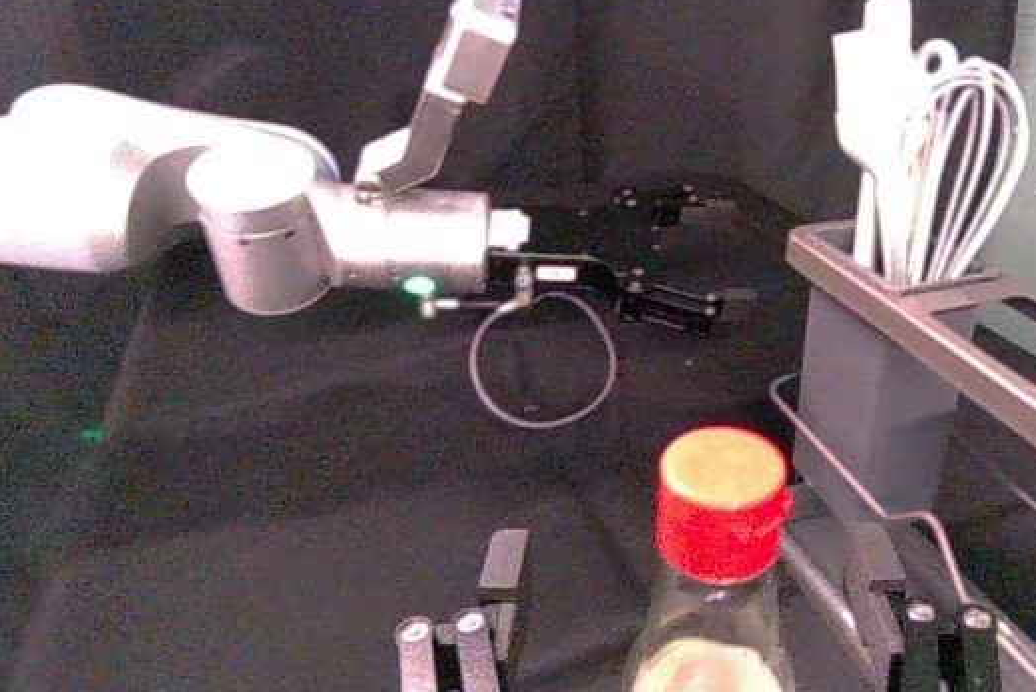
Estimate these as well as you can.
Width across the red cap, please. Tell me briefly.
=> The true width of the red cap is 3.0 cm.
What's the depth to the bottle? Tell me briefly.
=> Seen from the camera, the bottle lies at a depth of 18.6 cm.
Checking: how far is the red cap from my camera right now? Tell me briefly.
=> The distance between the lens and the red cap is 18.0 cm.
